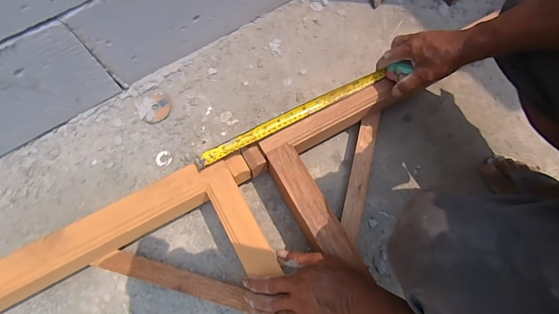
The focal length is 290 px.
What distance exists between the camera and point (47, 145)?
59.4 centimetres

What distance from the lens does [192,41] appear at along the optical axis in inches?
25.22

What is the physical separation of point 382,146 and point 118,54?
0.544 metres

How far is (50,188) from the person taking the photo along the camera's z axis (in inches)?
22.11

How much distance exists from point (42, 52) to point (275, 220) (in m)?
0.477

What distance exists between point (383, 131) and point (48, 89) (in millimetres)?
642

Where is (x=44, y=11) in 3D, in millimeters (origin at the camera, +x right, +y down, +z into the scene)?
(-336, -209, 422)

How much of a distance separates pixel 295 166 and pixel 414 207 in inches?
8.95

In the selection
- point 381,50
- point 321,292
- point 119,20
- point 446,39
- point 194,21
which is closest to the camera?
point 321,292

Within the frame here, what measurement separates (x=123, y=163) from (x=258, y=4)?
46.2 cm

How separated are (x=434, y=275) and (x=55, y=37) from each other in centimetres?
60.1

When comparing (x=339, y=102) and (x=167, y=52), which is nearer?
(x=339, y=102)

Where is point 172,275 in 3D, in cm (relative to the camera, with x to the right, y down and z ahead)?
(-17.5, 19.6, 48.6)

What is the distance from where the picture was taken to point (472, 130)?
0.634 meters

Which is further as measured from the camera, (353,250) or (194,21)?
(194,21)

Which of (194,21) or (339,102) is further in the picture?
(194,21)

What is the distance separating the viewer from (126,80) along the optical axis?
0.611m

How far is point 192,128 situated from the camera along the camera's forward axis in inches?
24.20

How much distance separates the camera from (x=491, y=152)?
2.020ft

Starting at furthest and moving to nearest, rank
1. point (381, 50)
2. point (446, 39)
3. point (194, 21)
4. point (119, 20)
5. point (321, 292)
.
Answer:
point (381, 50) > point (194, 21) > point (119, 20) > point (446, 39) > point (321, 292)

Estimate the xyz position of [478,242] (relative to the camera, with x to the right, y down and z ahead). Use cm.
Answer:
(16.4, 7.1, 24.3)

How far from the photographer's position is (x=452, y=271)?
9.64 inches

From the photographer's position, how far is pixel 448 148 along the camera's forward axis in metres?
0.610
